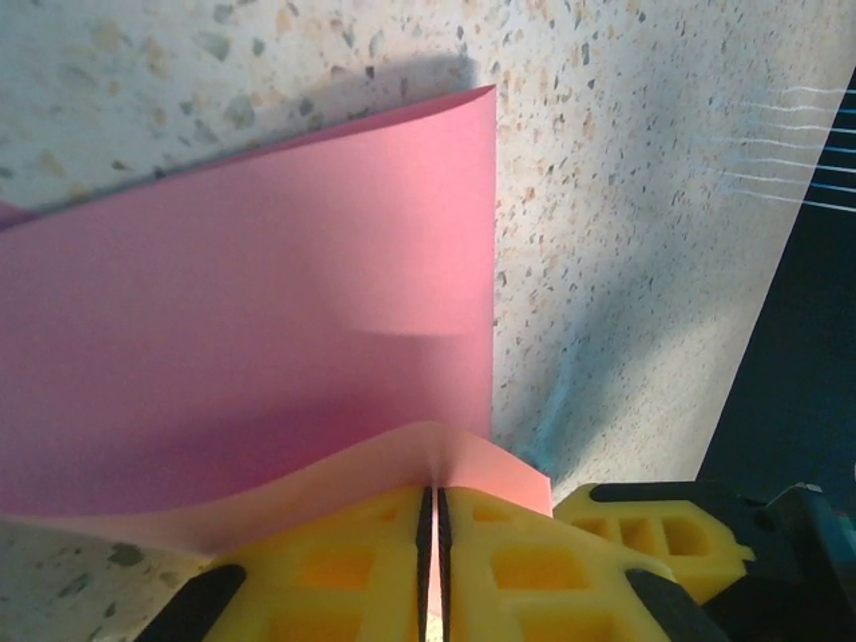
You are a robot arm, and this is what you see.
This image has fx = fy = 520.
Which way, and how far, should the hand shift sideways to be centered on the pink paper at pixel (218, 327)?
Just about 1.0 in left.
